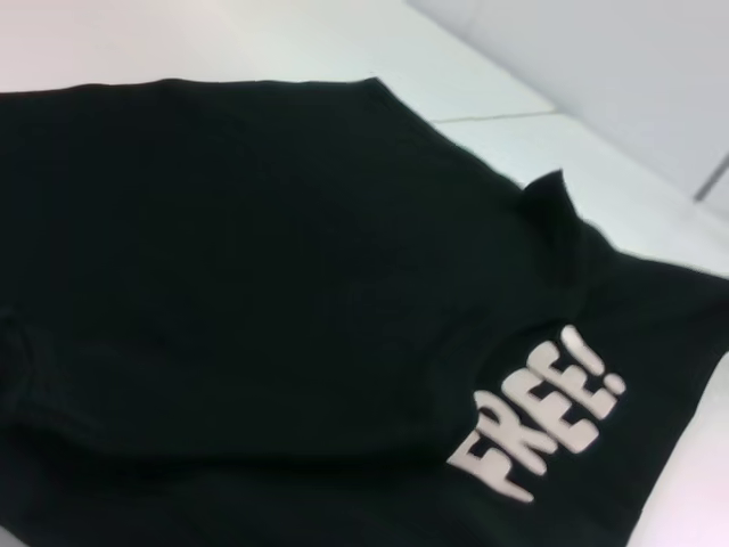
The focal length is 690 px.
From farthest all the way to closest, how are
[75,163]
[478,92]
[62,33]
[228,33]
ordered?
1. [478,92]
2. [228,33]
3. [62,33]
4. [75,163]

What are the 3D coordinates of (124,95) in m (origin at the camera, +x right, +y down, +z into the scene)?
(-0.149, -0.117, 0.449)

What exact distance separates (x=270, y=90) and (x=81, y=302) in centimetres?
29.0

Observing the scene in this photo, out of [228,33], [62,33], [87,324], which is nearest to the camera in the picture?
[87,324]

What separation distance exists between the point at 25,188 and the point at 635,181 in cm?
66.3

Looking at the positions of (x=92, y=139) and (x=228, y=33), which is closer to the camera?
(x=92, y=139)

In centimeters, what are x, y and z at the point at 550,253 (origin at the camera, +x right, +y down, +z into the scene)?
(14.0, -1.7, 50.3)

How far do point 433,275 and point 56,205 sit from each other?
0.21 metres

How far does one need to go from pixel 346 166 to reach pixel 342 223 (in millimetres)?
75

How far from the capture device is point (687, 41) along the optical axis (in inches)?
31.73

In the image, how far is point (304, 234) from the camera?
0.40 meters

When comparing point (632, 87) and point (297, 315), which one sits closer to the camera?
point (297, 315)

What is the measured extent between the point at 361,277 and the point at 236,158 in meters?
0.12

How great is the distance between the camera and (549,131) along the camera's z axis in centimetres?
80.8

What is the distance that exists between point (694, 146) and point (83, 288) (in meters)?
0.75

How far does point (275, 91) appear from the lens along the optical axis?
54.0 centimetres

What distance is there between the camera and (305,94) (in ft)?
1.84

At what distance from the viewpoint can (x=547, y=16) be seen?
2.932 ft

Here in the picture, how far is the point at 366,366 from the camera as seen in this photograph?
0.33 metres

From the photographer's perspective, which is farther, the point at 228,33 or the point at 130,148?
the point at 228,33

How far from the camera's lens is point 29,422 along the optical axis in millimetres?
240

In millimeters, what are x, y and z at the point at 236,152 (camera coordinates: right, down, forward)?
(-77, -80, 446)

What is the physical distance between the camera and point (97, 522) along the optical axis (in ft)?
0.74
